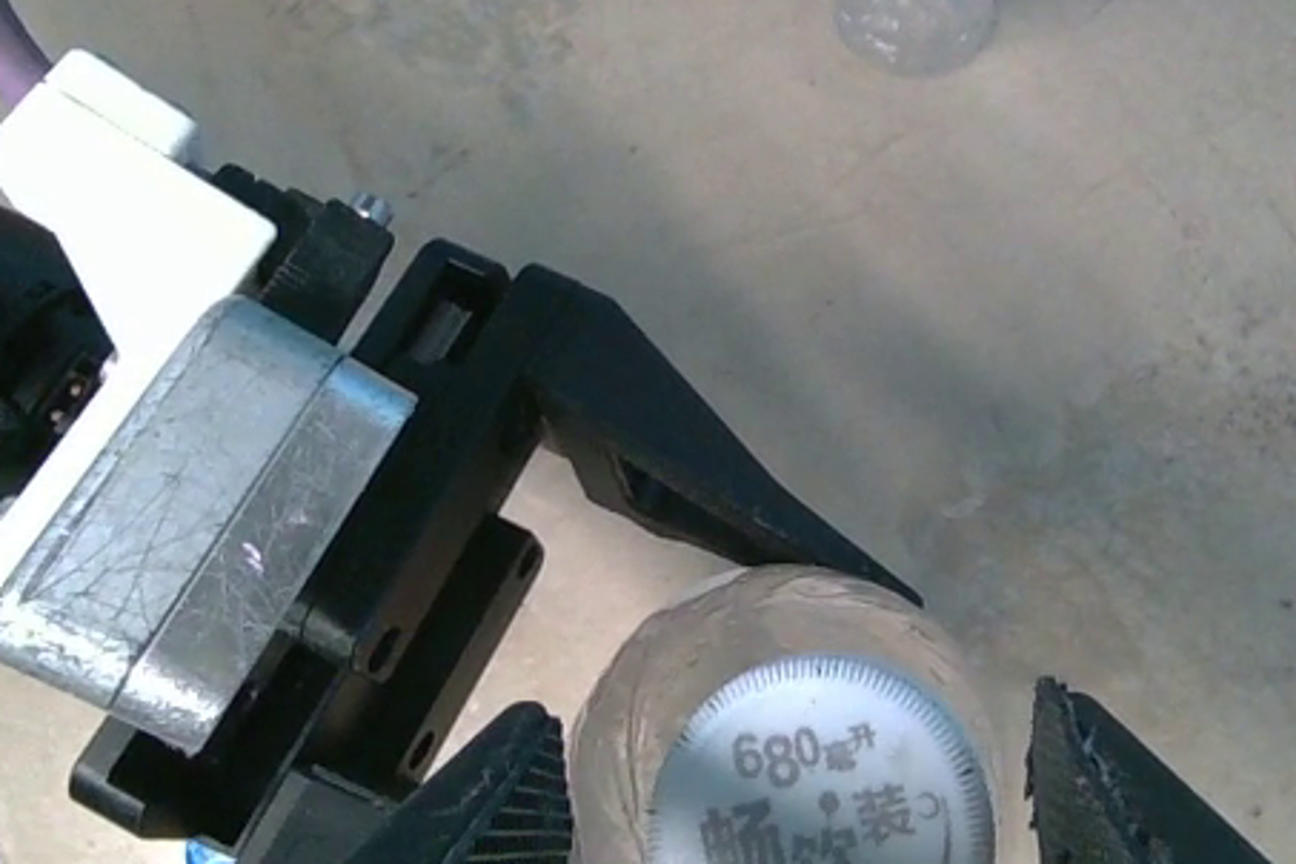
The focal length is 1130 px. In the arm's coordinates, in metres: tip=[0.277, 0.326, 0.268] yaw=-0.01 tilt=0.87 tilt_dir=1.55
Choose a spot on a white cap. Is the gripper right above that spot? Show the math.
White cap: pixel (825, 836)
Spot straight below the gripper: (798, 756)
Error right in the picture ≈ 0.002 m
Error up in the picture ≈ -0.007 m
Picture right, in the arm's axes = (cos(yaw), sin(yaw)) = (cos(-0.01), sin(-0.01)) = (1.000, -0.010)
Picture up, in the arm's axes = (-sin(yaw), cos(yaw)) = (0.010, 1.000)
Move = error right · picture right + error up · picture up = 0.002 · (1.000, -0.010) + (-0.007) · (0.010, 1.000) = (0.002, -0.007) m
Target = tip + move = (0.277, 0.326) + (0.002, -0.007) = (0.279, 0.319) m
Length of the move = √(0.002² + (-0.007)²) = 0.007 m
Lined up (within 0.02 m)? 0.007 < 0.02, so yes
